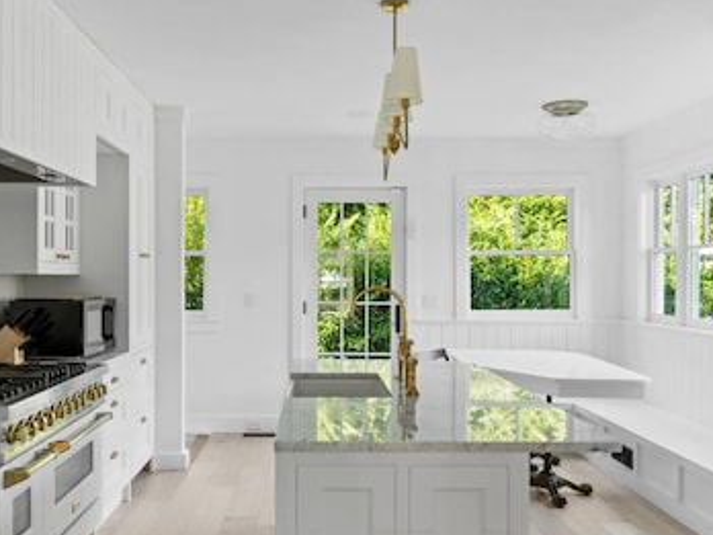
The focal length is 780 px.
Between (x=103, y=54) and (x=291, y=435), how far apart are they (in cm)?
283

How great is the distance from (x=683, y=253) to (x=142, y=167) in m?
3.79

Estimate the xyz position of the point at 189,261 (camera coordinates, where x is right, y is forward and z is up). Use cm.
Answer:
(-144, 663, 5)

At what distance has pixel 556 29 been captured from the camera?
151 inches

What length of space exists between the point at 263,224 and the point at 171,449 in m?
2.11

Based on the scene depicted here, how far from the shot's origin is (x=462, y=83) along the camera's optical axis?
15.8 feet

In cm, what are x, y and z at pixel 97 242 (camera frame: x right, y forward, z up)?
(-155, 456, 15)

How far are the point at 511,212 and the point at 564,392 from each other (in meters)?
2.73

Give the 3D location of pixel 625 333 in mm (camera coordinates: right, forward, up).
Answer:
(2177, 6461, -537)

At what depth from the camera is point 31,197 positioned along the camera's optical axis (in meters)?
3.70

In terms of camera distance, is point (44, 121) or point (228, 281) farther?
point (228, 281)

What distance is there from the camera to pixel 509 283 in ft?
22.1

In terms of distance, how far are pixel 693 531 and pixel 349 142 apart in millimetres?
3914

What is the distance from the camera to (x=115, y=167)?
459 cm

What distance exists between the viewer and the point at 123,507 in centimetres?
441

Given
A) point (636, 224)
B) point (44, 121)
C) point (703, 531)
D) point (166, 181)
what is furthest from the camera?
point (636, 224)

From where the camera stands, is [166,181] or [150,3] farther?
[166,181]

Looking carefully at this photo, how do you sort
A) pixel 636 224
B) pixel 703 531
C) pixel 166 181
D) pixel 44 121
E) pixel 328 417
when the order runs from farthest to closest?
1. pixel 636 224
2. pixel 166 181
3. pixel 703 531
4. pixel 44 121
5. pixel 328 417

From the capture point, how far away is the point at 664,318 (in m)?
6.03

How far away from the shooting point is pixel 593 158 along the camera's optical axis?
22.0ft

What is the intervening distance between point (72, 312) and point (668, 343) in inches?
161

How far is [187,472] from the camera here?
17.1 feet
